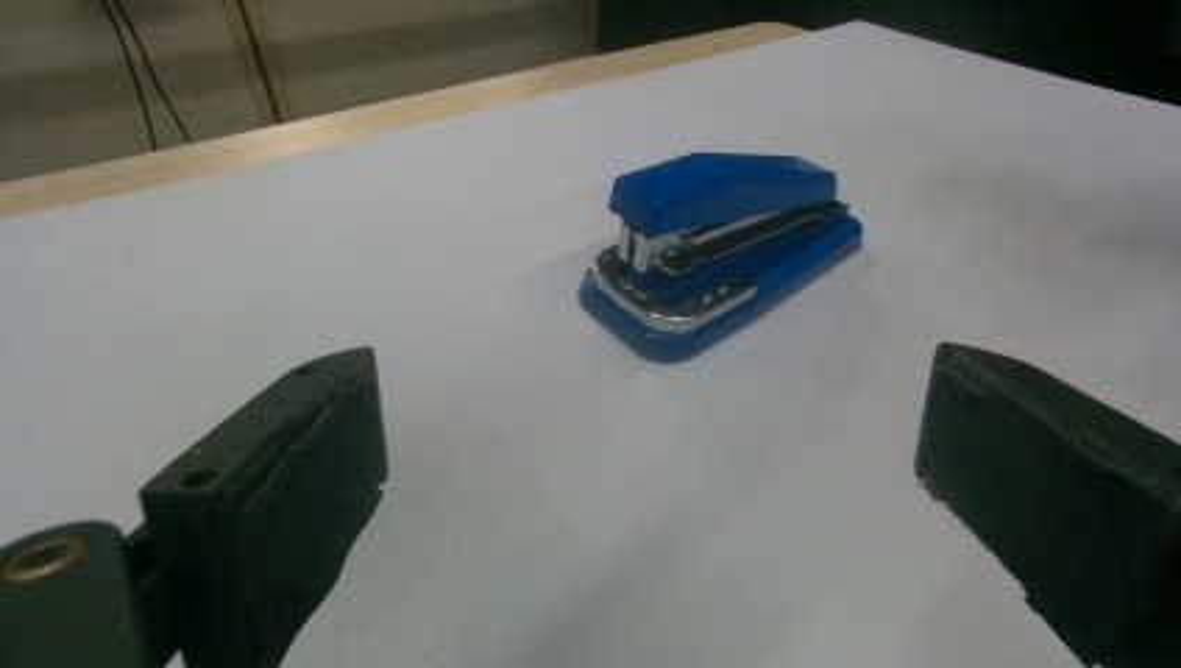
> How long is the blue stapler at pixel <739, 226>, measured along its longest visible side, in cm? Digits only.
11.0
